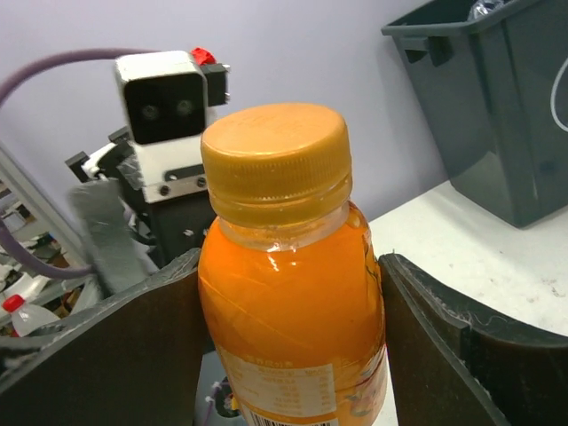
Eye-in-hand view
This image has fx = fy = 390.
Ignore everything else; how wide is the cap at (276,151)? About 3.6 cm
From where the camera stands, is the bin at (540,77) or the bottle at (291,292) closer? The bottle
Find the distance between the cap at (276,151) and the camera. About 8.7 cm
